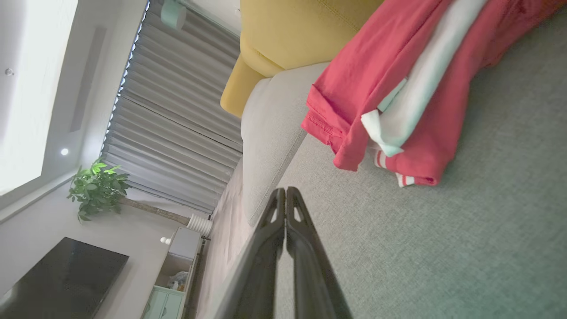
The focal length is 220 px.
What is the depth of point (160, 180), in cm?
373.9
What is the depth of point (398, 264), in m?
0.14
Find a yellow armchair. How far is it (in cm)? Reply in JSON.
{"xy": [298, 31], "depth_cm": 60.7}
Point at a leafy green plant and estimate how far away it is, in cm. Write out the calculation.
Position in the image: (99, 186)
Endpoints: (92, 164), (103, 211)
Size in the image = √((103 − 92)² + (211 − 164)²) = 48 px
Real size ≈ 65.6 cm
Depth = focal length × real size ÷ size in the image = 220 × 65.6 ÷ 48 = 300.7 cm
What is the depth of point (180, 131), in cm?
349.4
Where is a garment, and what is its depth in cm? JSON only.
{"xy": [353, 85], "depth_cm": 19.4}
